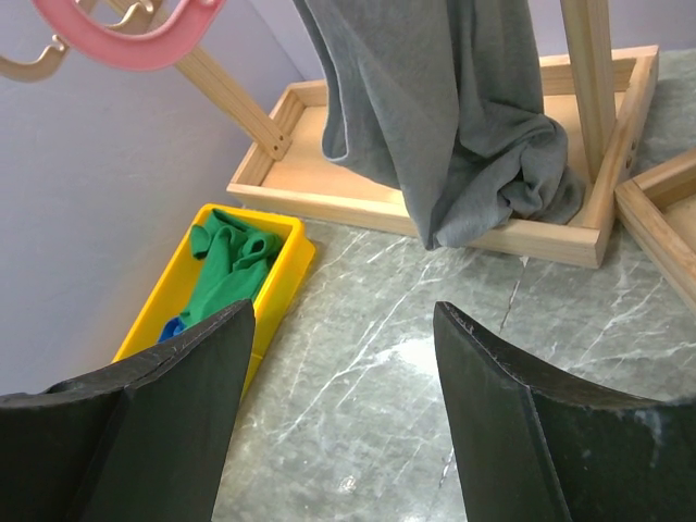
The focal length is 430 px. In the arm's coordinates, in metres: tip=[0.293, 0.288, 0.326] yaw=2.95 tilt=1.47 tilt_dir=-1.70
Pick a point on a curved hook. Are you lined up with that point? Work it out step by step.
Curved hook: pixel (156, 49)
Where the gripper would land if lowered vertically: (536, 446)
Offset right in the image ≈ -0.071 m
Offset up in the image ≈ 0.132 m
Image right, in the arm's axes = (cos(yaw), sin(yaw)) = (cos(2.95), sin(2.95)) = (-0.982, 0.190)
Image up, in the arm's axes = (-sin(yaw), cos(yaw)) = (-0.190, -0.982)
Move = offset right × image right + offset up × image up = -0.071 × (-0.982, 0.190) + 0.132 × (-0.190, -0.982) = (0.045, -0.143) m
New position = tip + move = (0.293, 0.288) + (0.045, -0.143) = (0.338, 0.145) m
Distance to move = √(0.045² + (-0.143)²) = 0.150 m
Lined up (within 0.02 m)? 0.150 ≥ 0.02, so no
